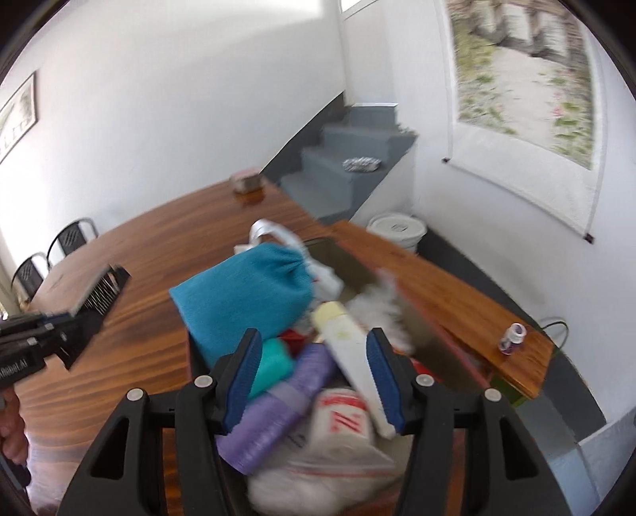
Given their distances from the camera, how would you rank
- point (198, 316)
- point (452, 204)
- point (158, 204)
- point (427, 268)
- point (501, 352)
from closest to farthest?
point (198, 316) → point (501, 352) → point (427, 268) → point (452, 204) → point (158, 204)

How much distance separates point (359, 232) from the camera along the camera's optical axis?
3.506 feet

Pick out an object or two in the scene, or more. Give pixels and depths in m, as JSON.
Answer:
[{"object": "blue cloth pouch", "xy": [246, 297], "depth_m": 0.186}, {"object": "cream tube", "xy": [349, 353], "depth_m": 0.162}, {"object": "white bucket", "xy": [397, 230], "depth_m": 1.300}, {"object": "narrow wooden ledge", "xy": [437, 293], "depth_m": 0.726}, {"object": "teal case", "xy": [272, 364], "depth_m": 0.154}, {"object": "small bottle", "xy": [512, 337], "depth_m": 0.449}]

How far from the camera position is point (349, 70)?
147.4 centimetres

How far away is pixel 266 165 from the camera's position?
5.998ft

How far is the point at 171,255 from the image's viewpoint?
1.689 ft

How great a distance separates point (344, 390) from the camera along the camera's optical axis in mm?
148

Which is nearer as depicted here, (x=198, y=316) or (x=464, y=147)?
(x=198, y=316)

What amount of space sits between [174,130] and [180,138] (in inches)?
3.55

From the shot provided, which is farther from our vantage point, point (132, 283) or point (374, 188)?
point (374, 188)

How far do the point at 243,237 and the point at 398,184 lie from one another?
106.4 cm

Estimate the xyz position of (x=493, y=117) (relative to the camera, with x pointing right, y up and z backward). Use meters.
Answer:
(0.701, 0.602, -0.610)

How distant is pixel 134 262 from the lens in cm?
52.3

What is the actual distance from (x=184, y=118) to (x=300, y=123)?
3.003 ft

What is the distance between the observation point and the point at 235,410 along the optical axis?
0.232 feet

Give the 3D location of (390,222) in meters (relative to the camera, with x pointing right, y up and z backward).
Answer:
(0.459, 0.291, -1.371)

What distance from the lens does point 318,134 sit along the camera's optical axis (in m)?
1.815

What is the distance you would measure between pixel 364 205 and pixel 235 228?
35.97 inches
